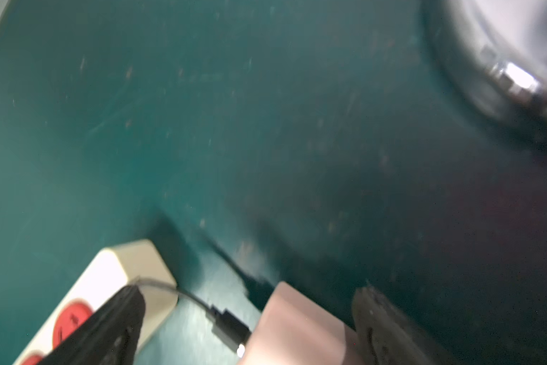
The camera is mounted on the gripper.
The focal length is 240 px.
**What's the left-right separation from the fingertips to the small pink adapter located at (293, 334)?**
From here, 0.7 inches to the right.

